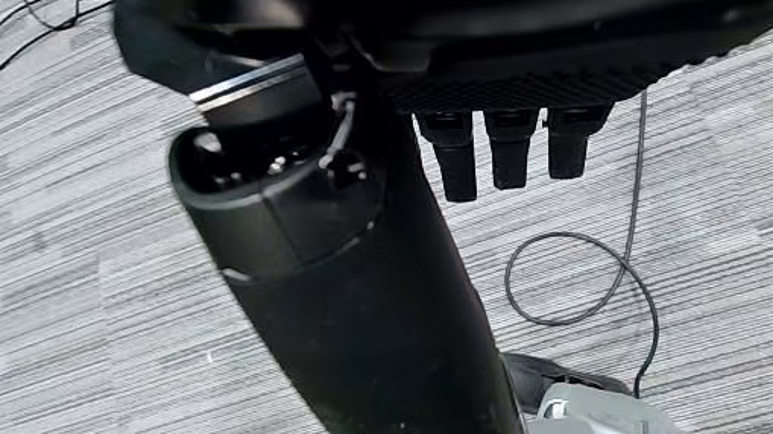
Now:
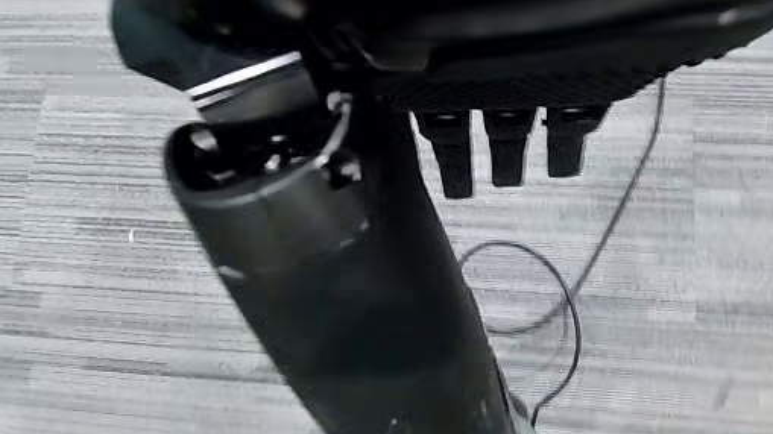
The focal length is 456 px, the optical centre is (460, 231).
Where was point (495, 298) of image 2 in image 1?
[553, 291]
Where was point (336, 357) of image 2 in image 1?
on the gripper
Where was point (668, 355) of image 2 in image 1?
[747, 282]
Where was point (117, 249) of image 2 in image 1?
[201, 374]
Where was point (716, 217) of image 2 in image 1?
[736, 132]
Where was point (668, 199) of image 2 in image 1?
[682, 134]
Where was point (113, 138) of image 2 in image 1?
[167, 278]
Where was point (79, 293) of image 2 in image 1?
[181, 426]
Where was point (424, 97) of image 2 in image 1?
on the gripper
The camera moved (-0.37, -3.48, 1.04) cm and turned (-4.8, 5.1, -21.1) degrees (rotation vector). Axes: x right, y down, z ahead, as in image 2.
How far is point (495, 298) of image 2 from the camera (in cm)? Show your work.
Match in image 1: (553, 291)
Lens distortion: small
Corrected for the turn = (553, 291) rotated by (4.8, -5.1, 21.1) degrees = (491, 274)
Disparity in y = 274 - 298 = -24 px
Pixels from centre = 274 - 231 = 43 px
Depth = (focal length * move down - pixels from centre * move ahead) / disparity = (456 * (-3.48) - 43 * 1.04) / (-24) = (-1586.88 - 44.72) / (-24) = -1631.6 / (-24) = 68.0 cm
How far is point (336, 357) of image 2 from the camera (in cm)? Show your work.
Match in image 1: it moves with the camera, so can't triangulate
Depth by eye ~ 7.7 cm
